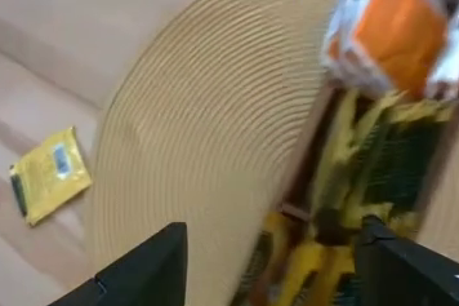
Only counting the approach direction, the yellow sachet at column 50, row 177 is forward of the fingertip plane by 23cm.
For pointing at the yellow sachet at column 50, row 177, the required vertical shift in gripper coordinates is down.
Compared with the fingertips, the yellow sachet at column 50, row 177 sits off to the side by 17cm left.
